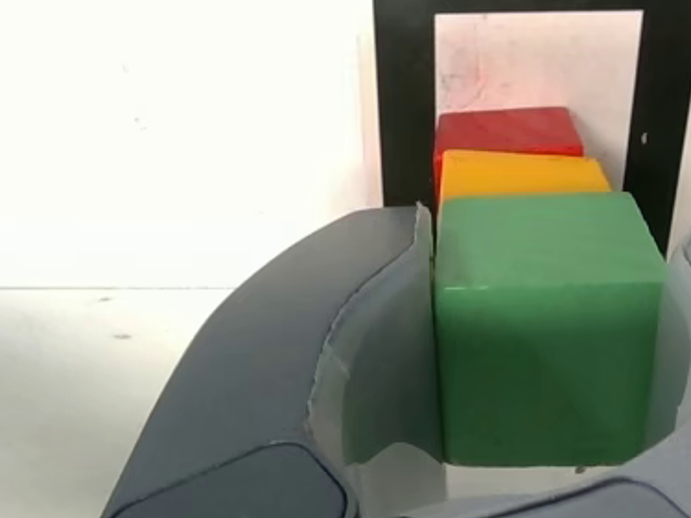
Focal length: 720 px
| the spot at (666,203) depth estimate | 9.0 in |
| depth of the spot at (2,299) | 10.9 in |
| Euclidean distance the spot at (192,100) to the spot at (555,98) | 4.5 in |
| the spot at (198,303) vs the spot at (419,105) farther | the spot at (198,303) |
